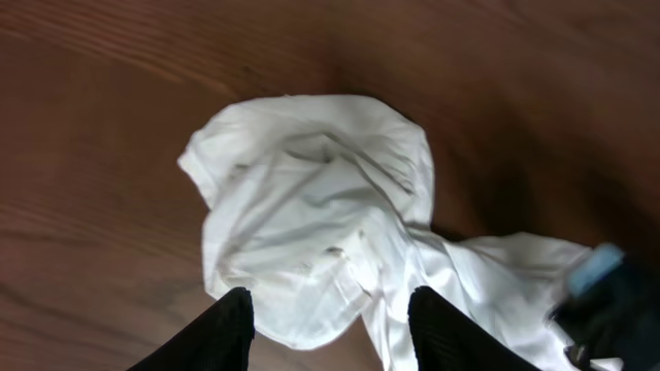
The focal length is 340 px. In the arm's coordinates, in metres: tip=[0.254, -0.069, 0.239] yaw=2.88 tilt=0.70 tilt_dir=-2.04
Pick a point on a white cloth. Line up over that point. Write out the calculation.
White cloth: pixel (312, 251)
Going straight down, the gripper lands at: (293, 277)
Offset right in the picture ≈ 0.013 m
Offset up in the picture ≈ 0.019 m
Picture right, in the arm's axes = (cos(yaw), sin(yaw)) = (cos(2.88), sin(2.88)) = (-0.966, 0.259)
Picture up, in the arm's axes = (-sin(yaw), cos(yaw)) = (-0.259, -0.966)
Move = offset right × picture right + offset up × picture up = 0.013 × (-0.966, 0.259) + 0.019 × (-0.259, -0.966) = (-0.017, -0.015) m
Target = tip + move = (0.254, -0.069) + (-0.017, -0.015) = (0.237, -0.084) m
Length of the move = √((-0.017)² + (-0.015)²) = 0.023 m
Lined up already (within 0.02 m)? 0.023 ≥ 0.02, so no
